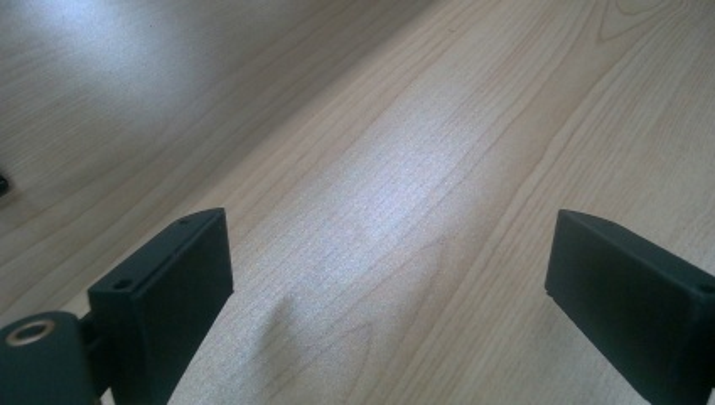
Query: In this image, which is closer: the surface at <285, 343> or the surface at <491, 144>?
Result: surface at <285, 343>
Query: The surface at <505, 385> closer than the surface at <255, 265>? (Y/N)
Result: Y
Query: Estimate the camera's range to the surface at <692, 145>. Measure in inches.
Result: 5.8
